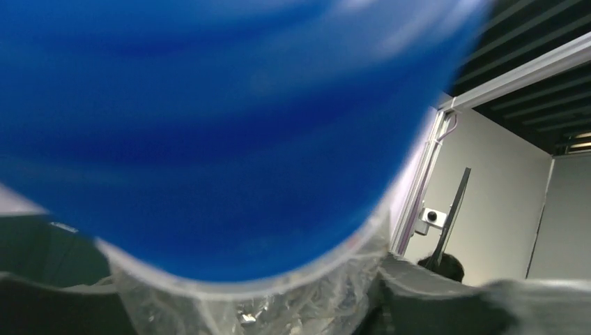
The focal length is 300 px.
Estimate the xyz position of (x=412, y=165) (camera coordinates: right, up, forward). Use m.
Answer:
(0.305, 0.010, 0.810)

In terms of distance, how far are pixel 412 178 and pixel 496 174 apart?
1.794m

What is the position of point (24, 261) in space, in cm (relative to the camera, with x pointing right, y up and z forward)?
(-37.8, -12.7, 40.9)

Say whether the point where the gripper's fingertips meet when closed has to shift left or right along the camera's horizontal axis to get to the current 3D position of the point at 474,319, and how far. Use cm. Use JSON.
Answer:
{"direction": "right", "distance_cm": 3.0}

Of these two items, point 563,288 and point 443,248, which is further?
point 443,248

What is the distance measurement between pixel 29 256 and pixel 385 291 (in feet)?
1.765

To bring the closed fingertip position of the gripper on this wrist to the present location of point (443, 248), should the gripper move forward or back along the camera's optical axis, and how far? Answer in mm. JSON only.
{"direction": "forward", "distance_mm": 476}

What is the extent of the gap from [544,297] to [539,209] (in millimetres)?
2890

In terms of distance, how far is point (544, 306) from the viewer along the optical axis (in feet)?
0.108

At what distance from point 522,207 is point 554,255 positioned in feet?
1.186

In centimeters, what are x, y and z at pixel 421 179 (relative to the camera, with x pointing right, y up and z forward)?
(31.6, -2.8, 77.7)

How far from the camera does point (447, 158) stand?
2.038 metres

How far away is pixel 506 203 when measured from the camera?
7.134ft

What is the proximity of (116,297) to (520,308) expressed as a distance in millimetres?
60

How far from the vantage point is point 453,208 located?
640 mm

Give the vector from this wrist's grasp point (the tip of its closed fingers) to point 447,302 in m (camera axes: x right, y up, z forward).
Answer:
(0.029, 0.005, -0.104)

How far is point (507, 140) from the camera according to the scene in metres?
2.259

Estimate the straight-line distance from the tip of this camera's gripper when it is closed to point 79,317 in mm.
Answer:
107

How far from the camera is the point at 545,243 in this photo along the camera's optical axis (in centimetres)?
212.3

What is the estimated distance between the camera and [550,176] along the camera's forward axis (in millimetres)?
2304

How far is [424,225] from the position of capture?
76.5 centimetres

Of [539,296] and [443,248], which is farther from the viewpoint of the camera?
[443,248]

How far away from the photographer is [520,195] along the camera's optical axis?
2.229 metres

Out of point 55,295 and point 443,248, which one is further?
point 443,248
